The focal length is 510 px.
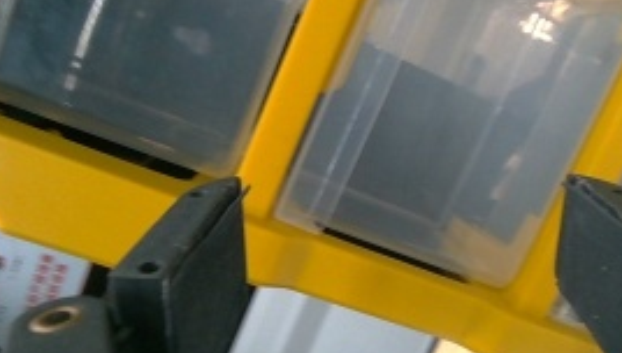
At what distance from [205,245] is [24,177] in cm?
7.1

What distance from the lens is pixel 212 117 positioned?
140 millimetres

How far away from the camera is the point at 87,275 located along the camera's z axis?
134.6 cm

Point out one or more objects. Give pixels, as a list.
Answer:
- clear drawer (439, 112)

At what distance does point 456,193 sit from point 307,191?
4.6 cm

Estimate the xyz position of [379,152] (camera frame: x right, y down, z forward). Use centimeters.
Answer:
(2.0, -0.7, 14.3)

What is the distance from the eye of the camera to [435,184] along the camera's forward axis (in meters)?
0.147

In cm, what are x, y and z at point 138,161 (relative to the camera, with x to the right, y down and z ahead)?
(-4.8, -0.4, 14.4)

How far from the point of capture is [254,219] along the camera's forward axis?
0.136m

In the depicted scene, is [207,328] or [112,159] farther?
[112,159]

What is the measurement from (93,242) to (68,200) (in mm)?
12

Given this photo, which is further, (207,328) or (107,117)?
(107,117)

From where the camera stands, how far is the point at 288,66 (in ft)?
0.430

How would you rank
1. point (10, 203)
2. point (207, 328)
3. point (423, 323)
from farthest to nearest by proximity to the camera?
point (423, 323) → point (10, 203) → point (207, 328)

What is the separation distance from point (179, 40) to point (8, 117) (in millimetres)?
47

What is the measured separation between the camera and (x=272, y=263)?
137mm

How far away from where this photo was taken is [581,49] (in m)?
0.144

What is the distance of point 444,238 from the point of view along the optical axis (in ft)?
0.491
